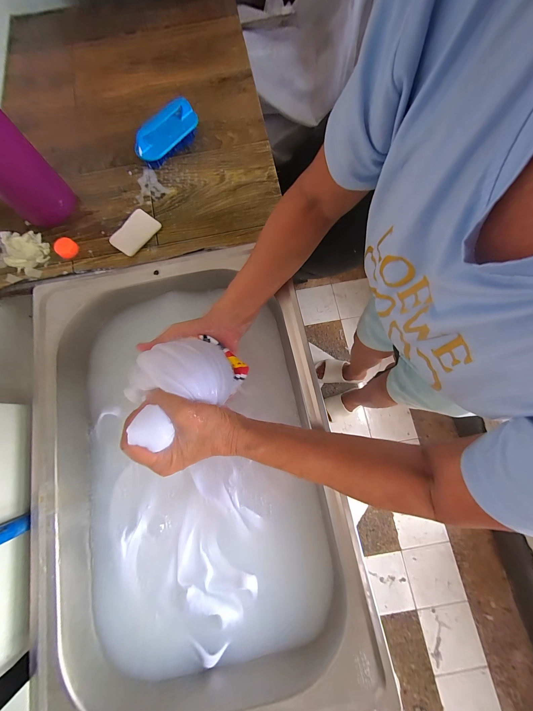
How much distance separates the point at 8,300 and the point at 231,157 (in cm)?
46.3

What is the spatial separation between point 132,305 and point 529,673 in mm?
1690

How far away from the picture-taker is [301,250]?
0.352 meters

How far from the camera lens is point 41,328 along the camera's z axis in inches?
15.40

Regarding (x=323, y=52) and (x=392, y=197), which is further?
(x=323, y=52)

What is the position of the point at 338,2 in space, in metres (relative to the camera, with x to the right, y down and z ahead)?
(0.214, -1.043, 0.750)

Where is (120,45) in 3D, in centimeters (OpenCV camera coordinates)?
(-29.4, -62.3, 51.0)

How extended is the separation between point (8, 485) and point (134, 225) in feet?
1.371

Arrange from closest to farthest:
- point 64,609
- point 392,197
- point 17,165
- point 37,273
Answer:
1. point 392,197
2. point 64,609
3. point 17,165
4. point 37,273

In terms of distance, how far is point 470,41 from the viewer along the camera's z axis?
12.8cm

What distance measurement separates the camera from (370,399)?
865mm

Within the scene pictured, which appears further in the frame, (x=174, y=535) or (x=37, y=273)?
(x=37, y=273)

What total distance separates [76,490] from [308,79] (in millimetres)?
1274

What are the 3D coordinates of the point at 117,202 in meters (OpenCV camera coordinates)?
(-0.254, -0.261, 0.432)

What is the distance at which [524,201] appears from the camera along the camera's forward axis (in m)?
0.137

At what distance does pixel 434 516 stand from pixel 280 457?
0.159m

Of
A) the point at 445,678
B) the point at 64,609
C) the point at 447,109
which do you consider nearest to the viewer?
the point at 447,109

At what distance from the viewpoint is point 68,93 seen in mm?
490

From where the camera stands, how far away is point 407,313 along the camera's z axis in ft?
0.791

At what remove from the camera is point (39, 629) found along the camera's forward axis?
30.1cm

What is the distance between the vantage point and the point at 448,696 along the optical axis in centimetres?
88.9

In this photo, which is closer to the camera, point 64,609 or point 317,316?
point 64,609

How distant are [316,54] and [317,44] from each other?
0.022 m
